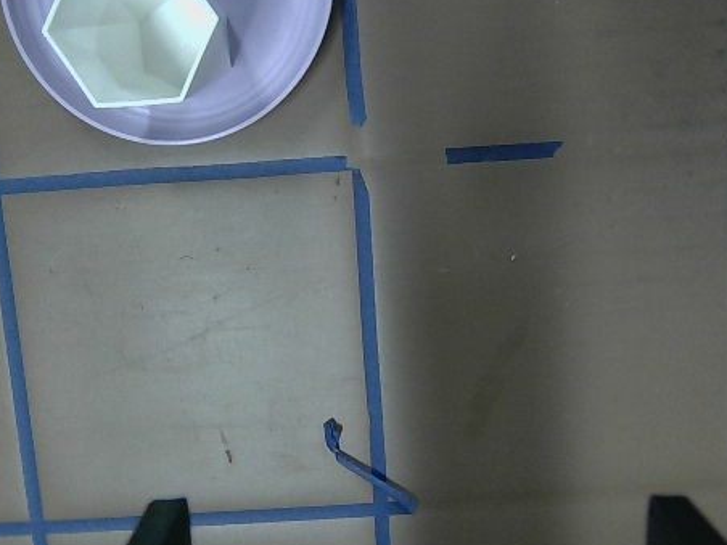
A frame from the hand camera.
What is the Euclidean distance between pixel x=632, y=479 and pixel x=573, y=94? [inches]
10.5 inches or so.
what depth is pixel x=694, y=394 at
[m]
0.504 metres.
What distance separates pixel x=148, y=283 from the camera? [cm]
Close to 49.6 centimetres.
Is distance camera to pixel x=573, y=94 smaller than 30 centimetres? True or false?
false
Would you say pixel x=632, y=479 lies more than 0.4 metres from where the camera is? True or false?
true
